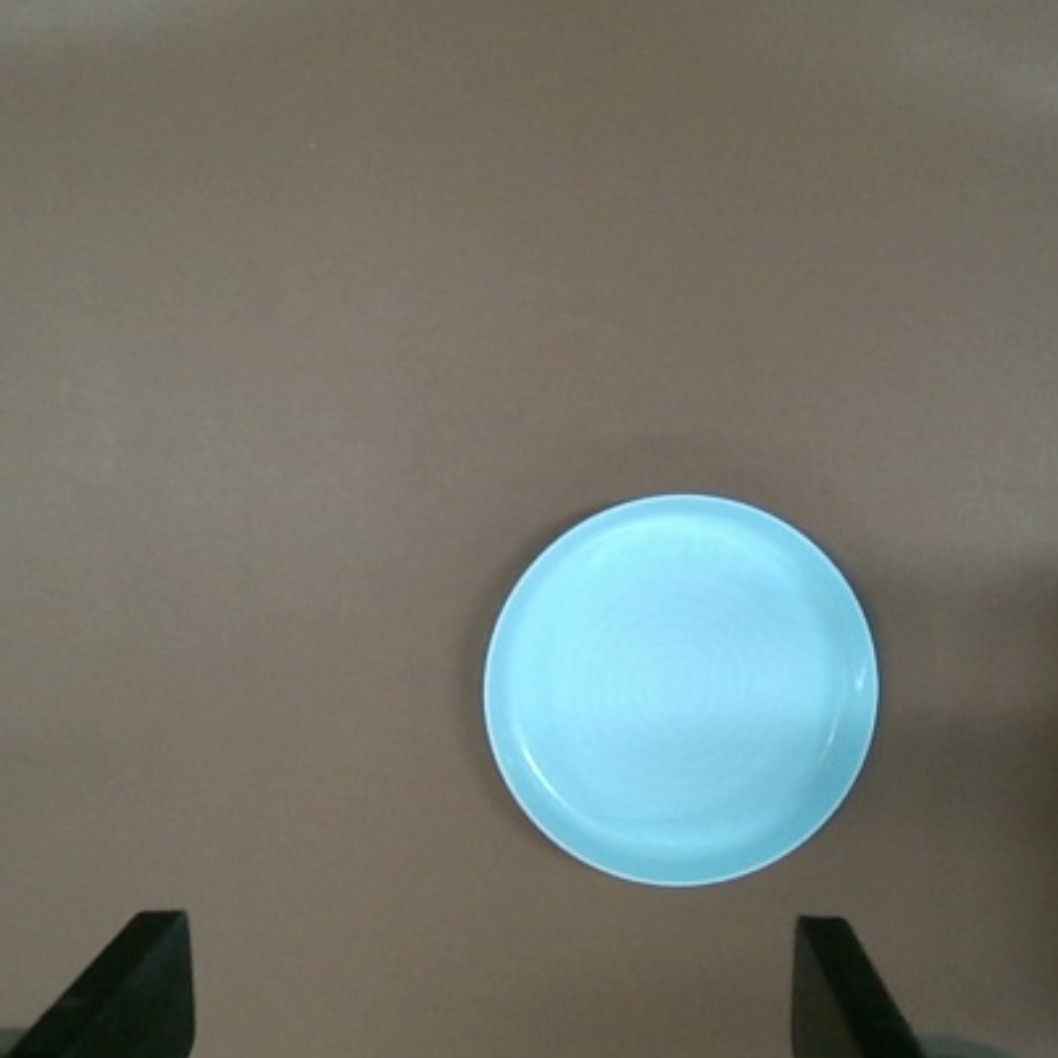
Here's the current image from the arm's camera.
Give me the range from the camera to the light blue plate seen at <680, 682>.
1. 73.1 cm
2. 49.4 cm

2

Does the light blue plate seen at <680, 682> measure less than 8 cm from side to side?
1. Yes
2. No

2

